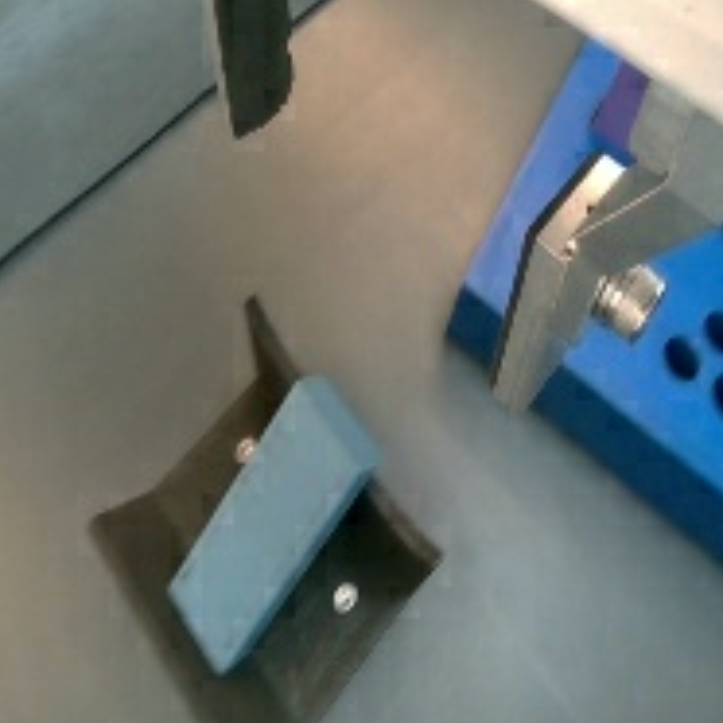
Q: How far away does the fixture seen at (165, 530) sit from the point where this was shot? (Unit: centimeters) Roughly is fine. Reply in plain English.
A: Along the camera's viewing axis, the fixture seen at (165, 530) is 30cm out.
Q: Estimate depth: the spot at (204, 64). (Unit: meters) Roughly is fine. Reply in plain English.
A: The spot at (204, 64) is at a depth of 0.39m.
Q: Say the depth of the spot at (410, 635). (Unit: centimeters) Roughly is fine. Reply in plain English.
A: The range from the camera to the spot at (410, 635) is 31cm.
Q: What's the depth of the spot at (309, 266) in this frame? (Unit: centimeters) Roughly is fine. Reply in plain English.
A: Seen from the camera, the spot at (309, 266) lies at a depth of 37cm.
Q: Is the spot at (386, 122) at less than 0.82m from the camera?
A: Yes.
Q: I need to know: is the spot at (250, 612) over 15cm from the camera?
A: Yes.
